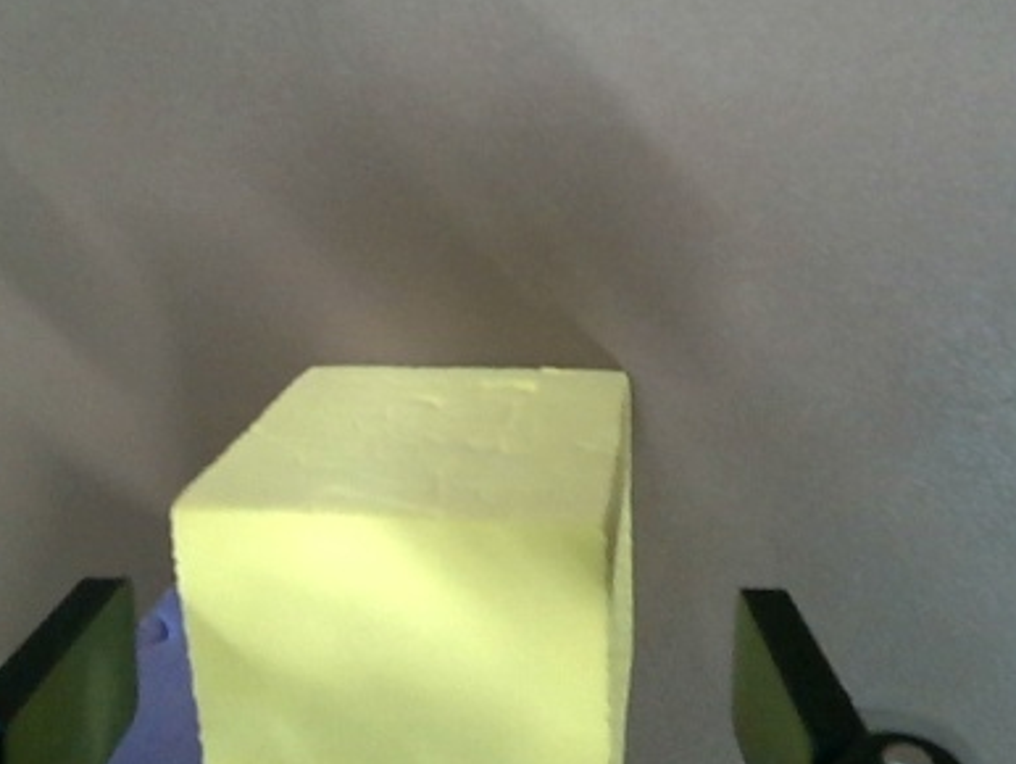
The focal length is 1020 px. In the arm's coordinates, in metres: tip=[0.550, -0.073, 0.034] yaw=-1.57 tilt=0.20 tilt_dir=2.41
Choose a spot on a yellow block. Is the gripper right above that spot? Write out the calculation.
Yellow block: at (406, 551)
Going straight down, the gripper lands at: (436, 639)
Gap right in the picture ≈ 0.000 m
Gap up in the picture ≈ 0.026 m
Picture right, in the arm's axes = (cos(yaw), sin(yaw)) = (cos(-1.57), sin(-1.57)) = (0.001, -1.000)
Picture up, in the arm's axes = (-sin(yaw), cos(yaw)) = (1.000, 0.001)
Move = gap right × picture right + gap up × picture up = 0.000 × (0.001, -1.000) + 0.026 × (1.000, 0.001) = (0.026, 0.000) m
Goal = tip + move = (0.550, -0.073) + (0.026, 0.000) = (0.576, -0.073) m
Distance to move = √(0.026² + 0.000²) = 0.026 m
Lined up (within 0.02 m)? 0.026 ≥ 0.02, so no
